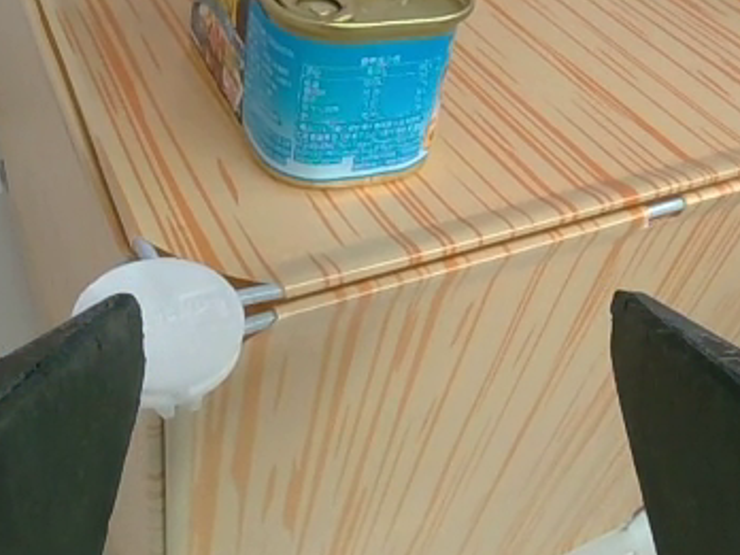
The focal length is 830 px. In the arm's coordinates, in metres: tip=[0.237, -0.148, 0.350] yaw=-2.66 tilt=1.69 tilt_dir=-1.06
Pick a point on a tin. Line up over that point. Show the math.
Tin: at (326, 20)
Spot straight below the gripper: (347, 408)
Gap right in the image: about -0.014 m
Gap up in the image: about 0.074 m
Image right, in the arm's axes = (cos(yaw), sin(yaw)) = (cos(-2.66), sin(-2.66)) = (-0.886, -0.463)
Image up, in the arm's axes = (-sin(yaw), cos(yaw)) = (0.463, -0.886)
Move = gap right * image right + gap up * image up = -0.014 * (-0.886, -0.463) + 0.074 * (0.463, -0.886) = (0.047, -0.059) m
New position = tip + move = (0.237, -0.148) + (0.047, -0.059) = (0.284, -0.207) m
Distance to move = sqrt(0.047^2 + (-0.059)^2) = 0.075 m
Lined up before moving (within 0.02 m)? 0.075 >= 0.02, so no
